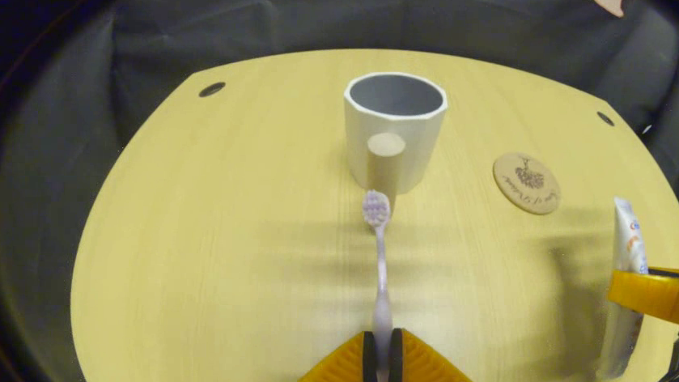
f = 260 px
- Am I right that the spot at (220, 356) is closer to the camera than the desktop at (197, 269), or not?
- Yep
